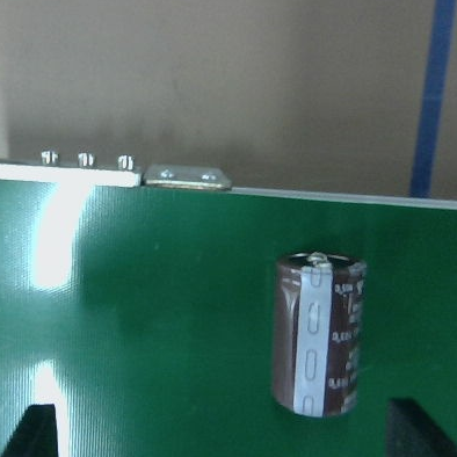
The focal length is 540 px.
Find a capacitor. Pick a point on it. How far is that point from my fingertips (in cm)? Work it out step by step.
Where the fingertips would meet: at (216, 413), depth ≈ 16.0 cm
Capacitor: at (319, 285), depth ≈ 19.3 cm
Ahead = object depth - fingertip depth = 19.3 - 16.0 = 3.3 cm
Right of the fingertips ≈ 3.9 cm
Down from the fingertips ≈ -3.4 cm
Total distance = √(ahead² + right² + down²) = √(3.3² + 3.9² + (-3.4)²) = 6.1 cm
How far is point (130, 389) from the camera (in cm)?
21.2
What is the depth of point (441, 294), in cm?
20.6
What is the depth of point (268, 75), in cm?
25.6
